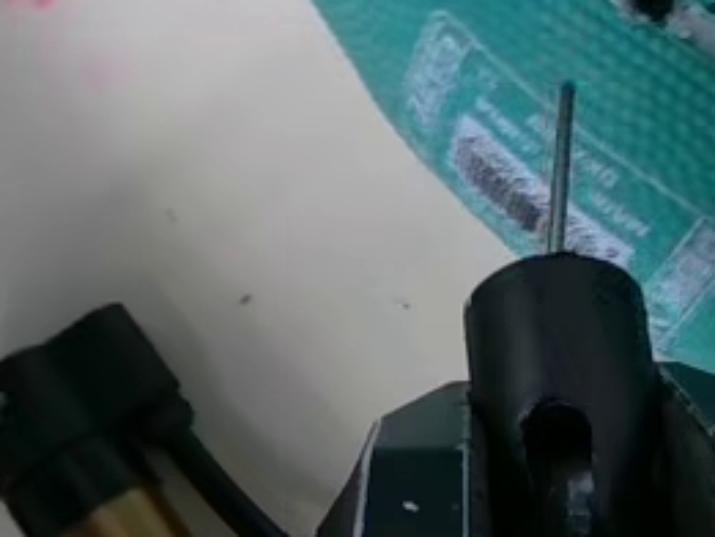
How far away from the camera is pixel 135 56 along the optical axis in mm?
268

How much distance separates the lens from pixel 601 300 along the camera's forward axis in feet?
0.308

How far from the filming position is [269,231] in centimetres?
25.5

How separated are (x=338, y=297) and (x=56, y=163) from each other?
0.079 meters

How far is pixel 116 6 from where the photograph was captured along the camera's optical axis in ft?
0.887

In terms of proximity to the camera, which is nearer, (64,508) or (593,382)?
(593,382)

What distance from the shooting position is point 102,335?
0.250 meters

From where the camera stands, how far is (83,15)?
272 mm

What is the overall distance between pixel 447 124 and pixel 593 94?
0.092 ft

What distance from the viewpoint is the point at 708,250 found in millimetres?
142

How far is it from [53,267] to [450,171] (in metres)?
0.131

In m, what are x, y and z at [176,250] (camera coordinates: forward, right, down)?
(0.261, -0.042, -0.004)

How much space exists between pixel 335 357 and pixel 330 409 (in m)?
0.012

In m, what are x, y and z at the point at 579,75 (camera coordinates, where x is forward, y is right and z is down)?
(0.146, 0.030, -0.026)

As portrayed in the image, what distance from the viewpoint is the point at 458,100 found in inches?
6.39

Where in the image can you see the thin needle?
[562,173]

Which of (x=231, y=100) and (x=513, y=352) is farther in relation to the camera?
(x=231, y=100)
